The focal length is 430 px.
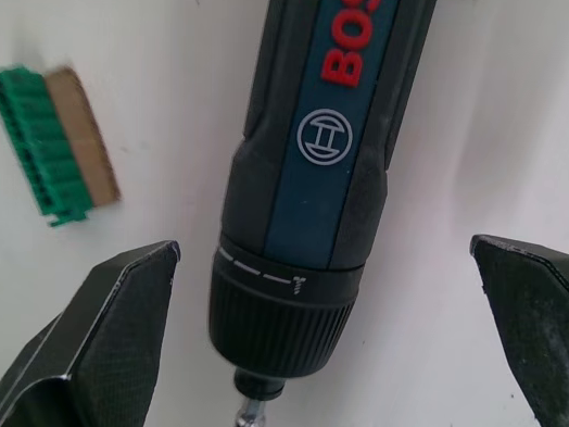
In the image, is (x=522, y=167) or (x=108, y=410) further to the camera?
(x=522, y=167)

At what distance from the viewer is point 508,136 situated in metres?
0.115

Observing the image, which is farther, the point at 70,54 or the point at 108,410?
the point at 70,54

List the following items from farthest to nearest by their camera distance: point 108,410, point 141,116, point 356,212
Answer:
point 141,116, point 356,212, point 108,410

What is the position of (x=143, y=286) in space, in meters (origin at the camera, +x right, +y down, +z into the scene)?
(-0.027, 0.014, 0.083)

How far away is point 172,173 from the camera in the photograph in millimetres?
144

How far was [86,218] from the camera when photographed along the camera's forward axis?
15.6 centimetres

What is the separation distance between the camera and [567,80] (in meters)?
0.108

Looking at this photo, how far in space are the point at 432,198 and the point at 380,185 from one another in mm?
32

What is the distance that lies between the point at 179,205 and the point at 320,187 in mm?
67

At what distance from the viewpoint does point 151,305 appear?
0.087 meters

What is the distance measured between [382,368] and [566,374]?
3.08 inches

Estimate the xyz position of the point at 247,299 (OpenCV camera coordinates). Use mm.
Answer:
(-9, 21, 103)

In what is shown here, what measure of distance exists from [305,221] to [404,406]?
0.087 metres

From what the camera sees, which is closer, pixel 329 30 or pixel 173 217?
pixel 329 30

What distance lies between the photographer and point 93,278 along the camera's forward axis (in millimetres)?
77

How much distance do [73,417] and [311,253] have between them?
57mm

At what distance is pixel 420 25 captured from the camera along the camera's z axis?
0.292 ft

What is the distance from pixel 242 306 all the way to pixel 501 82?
0.090 meters

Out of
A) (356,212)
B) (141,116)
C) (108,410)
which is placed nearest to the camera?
(108,410)

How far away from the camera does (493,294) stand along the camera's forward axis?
0.092 metres

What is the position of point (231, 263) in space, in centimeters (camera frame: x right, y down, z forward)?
(-1.3, 1.2, 10.4)

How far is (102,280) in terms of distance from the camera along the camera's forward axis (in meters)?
0.076
